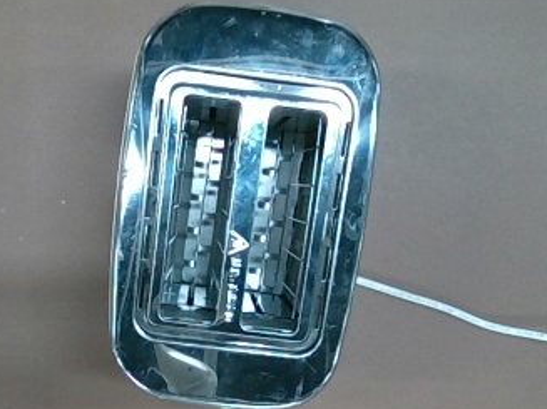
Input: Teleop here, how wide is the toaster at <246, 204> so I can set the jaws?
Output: 6.1 inches
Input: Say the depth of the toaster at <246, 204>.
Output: 15.7 inches
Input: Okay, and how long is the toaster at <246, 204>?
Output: 9.6 inches
